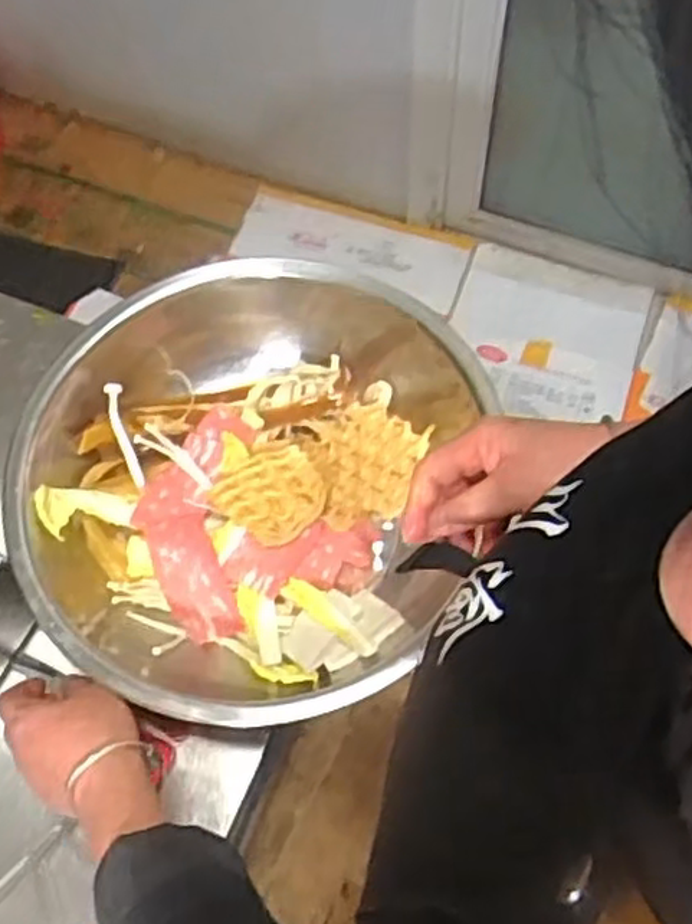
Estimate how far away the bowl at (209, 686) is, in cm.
71.0
